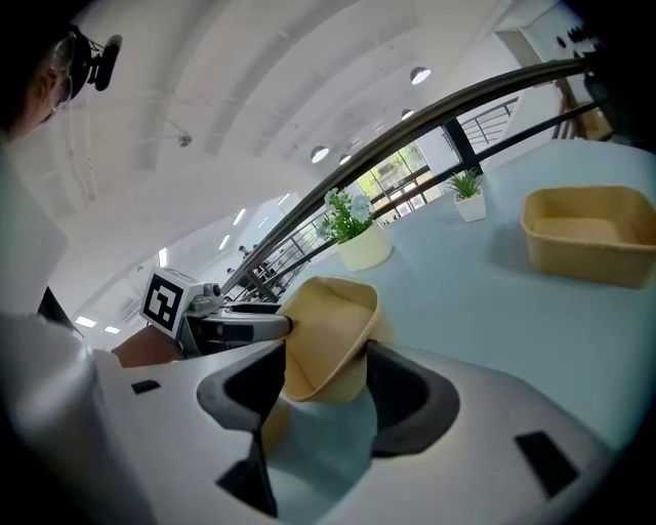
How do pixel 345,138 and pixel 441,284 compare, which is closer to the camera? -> pixel 441,284
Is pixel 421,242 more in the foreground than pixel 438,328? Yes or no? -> no
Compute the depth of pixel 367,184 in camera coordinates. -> 603.9 centimeters
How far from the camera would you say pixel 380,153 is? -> 45.6 centimeters
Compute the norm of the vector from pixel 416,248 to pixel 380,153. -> 40.3 centimeters
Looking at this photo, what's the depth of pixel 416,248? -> 27.6 centimeters
